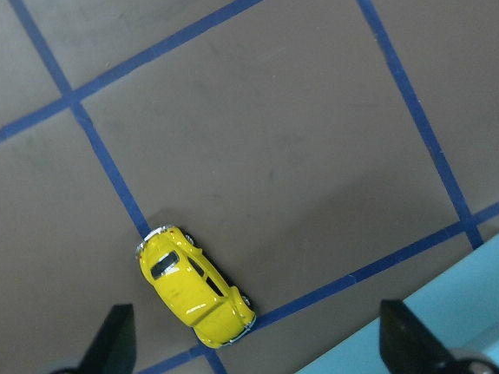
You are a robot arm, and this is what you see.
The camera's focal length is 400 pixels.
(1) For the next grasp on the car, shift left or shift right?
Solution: Left
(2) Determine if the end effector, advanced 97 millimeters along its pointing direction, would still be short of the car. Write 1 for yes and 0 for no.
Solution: 1
